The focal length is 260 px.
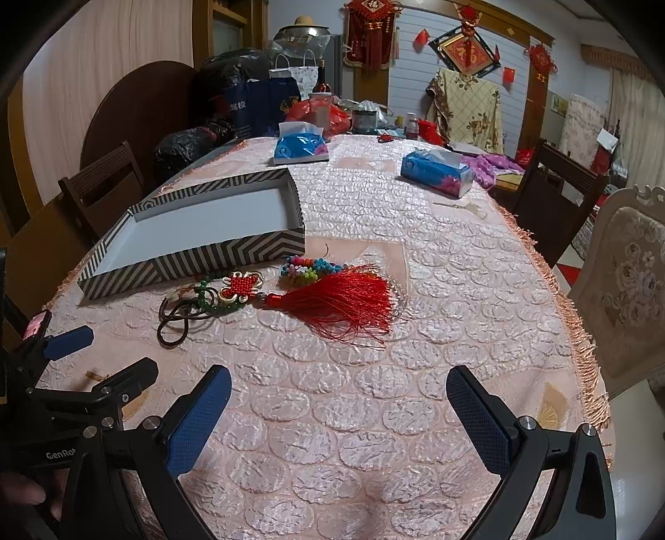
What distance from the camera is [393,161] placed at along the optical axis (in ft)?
1.871

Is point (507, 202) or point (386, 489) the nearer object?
point (386, 489)

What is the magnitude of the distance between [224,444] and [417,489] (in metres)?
0.133

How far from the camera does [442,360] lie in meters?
0.194

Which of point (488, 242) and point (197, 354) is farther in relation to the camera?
point (488, 242)

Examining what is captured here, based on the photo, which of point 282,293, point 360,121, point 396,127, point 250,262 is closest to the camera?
point 282,293

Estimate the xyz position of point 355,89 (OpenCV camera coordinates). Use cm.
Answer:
(22.8, -215.5, 203.3)

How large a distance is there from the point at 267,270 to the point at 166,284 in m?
0.129

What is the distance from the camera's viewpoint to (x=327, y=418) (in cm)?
16.2

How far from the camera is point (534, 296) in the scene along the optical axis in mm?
241

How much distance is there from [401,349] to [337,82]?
2.081 metres

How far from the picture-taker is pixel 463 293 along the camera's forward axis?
247 millimetres

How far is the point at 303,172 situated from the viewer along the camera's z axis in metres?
0.498

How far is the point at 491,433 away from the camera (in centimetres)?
6.5

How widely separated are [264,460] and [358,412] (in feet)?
0.240

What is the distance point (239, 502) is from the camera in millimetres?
116

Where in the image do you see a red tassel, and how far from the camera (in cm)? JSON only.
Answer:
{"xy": [345, 303], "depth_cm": 22.4}

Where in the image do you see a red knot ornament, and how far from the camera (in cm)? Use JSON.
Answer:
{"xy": [243, 287], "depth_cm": 23.9}

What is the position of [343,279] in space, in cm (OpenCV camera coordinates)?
(0.8, -1.5, 23.2)
